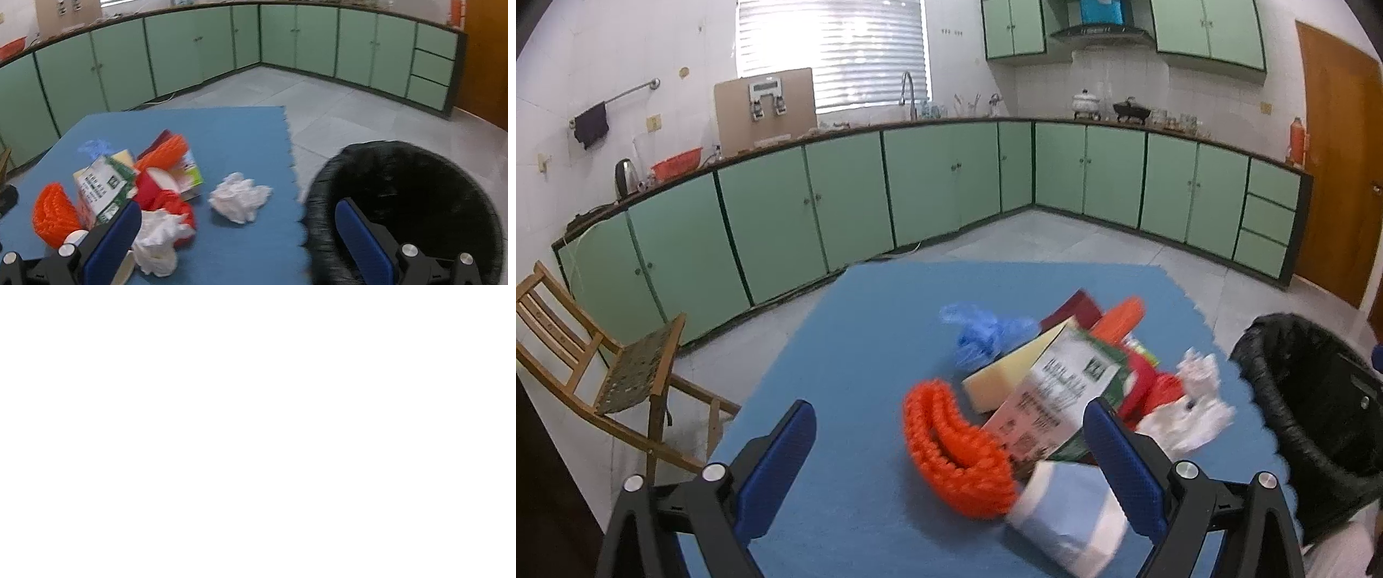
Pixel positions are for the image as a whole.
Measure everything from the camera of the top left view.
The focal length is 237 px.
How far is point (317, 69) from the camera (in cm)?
220.0
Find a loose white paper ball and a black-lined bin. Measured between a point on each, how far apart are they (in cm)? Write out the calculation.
Loose white paper ball: at (240, 198), depth ≈ 28.1 cm
Black-lined bin: at (408, 211), depth ≈ 36.2 cm
Offset across the image ≈ 34.0 cm
Depth offset = 36.2 - 28.1 = 8.1 cm
Straight-line distance = √(offset across the image² + depth offset²) = √(34.0² + 8.1²) = 35.0 cm
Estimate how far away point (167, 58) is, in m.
1.80
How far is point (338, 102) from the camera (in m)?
1.76
